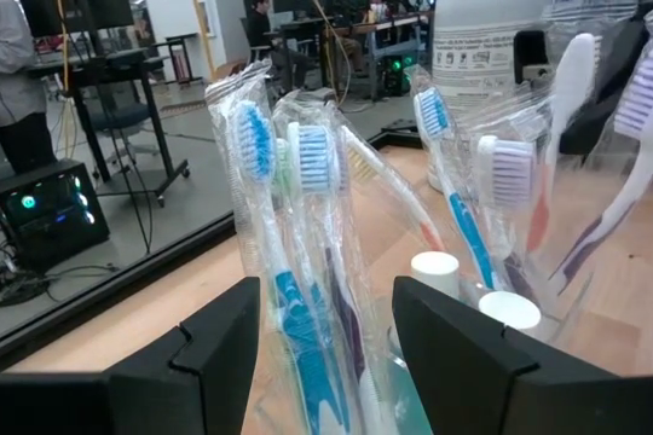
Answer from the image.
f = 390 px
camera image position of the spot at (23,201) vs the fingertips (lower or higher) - higher
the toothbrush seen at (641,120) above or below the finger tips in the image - above
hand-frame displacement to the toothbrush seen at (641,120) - 14.2 cm right, then 3.9 cm up, then 7.7 cm forward
